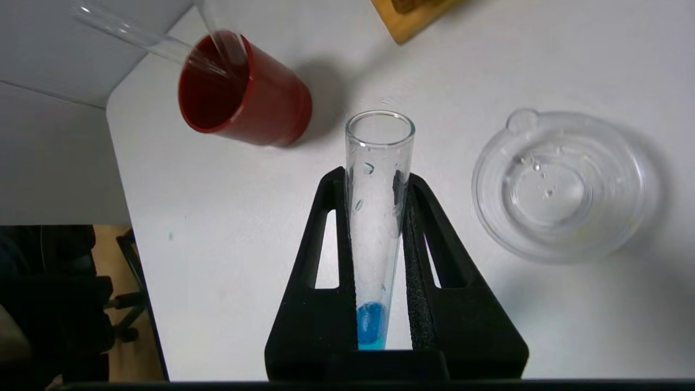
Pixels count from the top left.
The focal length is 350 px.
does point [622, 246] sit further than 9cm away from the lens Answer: yes
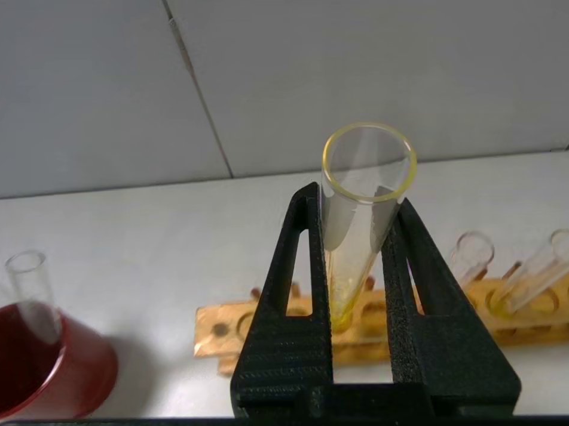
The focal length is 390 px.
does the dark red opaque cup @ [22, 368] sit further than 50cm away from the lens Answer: no
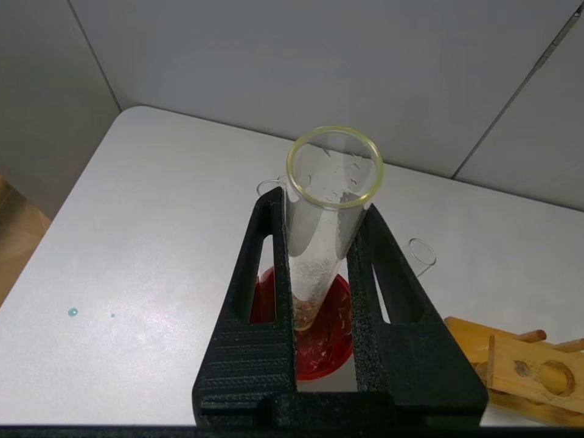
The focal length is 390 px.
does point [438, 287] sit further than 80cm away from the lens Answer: no
